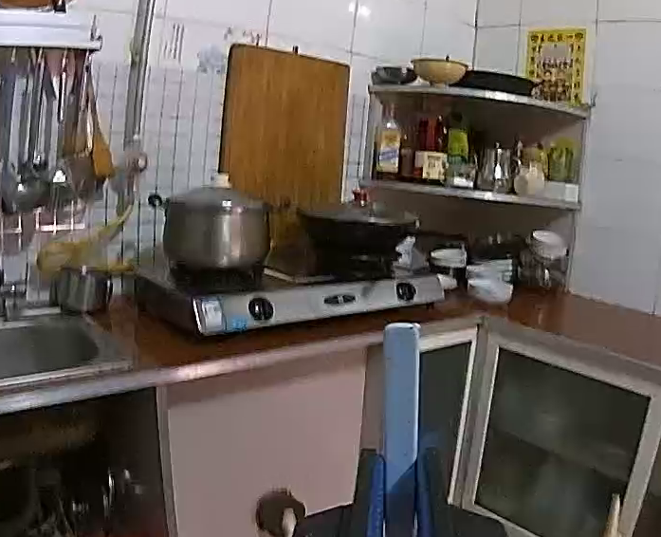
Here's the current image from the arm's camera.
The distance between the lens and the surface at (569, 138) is 1896mm.
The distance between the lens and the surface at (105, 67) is 1356mm.
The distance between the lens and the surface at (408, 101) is 1922mm.
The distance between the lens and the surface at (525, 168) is 1827mm.
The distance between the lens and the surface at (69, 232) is 1346mm.
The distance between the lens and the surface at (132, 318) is 1264mm.
